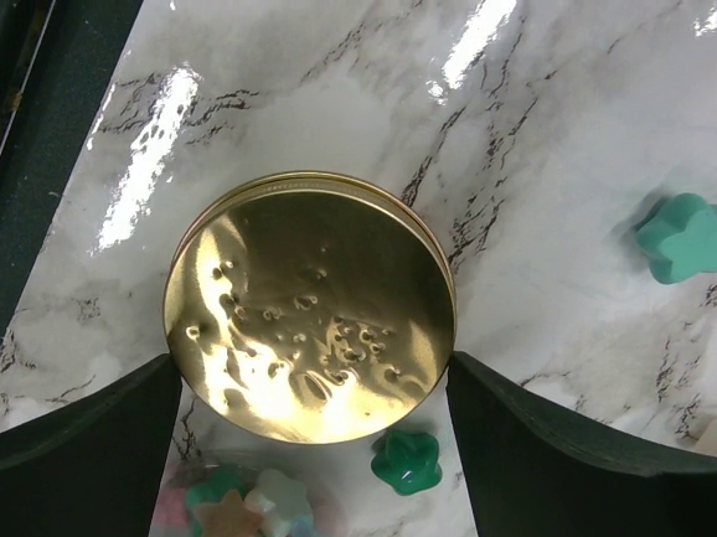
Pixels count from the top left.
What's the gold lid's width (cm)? 8.6 centimetres
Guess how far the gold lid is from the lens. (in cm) 14.3 centimetres
